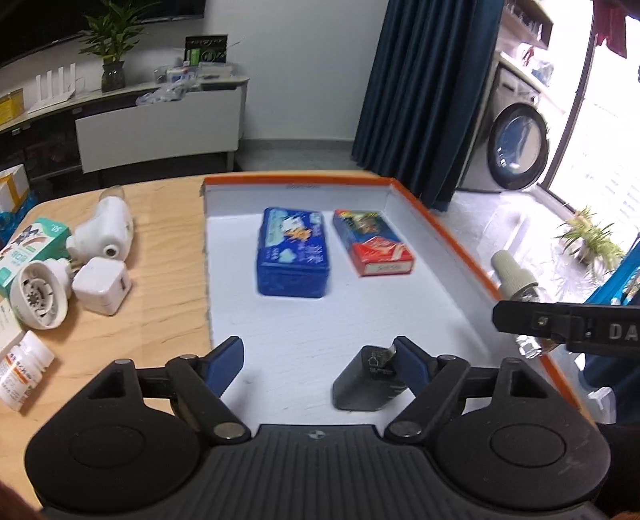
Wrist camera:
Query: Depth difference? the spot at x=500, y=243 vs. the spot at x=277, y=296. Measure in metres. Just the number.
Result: 1.01
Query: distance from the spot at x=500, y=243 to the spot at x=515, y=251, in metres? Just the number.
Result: 0.09
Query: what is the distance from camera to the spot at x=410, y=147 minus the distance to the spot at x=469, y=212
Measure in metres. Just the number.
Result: -0.22
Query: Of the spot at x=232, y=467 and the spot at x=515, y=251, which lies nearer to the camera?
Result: spot at x=232, y=467
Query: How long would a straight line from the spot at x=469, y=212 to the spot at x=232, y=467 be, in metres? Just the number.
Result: 1.65
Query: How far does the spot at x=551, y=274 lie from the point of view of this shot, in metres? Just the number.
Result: 1.19
